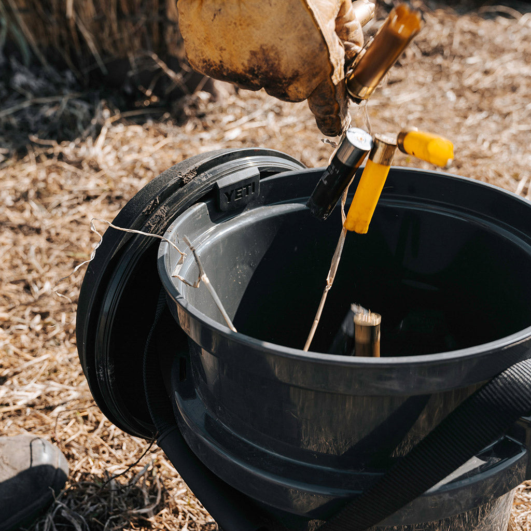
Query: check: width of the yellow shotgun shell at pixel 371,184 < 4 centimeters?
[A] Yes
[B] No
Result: A
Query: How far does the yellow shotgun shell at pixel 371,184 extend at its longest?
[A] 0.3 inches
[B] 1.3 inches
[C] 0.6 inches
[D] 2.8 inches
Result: D
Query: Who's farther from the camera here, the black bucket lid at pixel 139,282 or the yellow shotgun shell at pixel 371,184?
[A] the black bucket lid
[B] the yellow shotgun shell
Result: A
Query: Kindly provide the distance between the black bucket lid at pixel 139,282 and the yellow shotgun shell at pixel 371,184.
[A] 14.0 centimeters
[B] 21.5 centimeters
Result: B
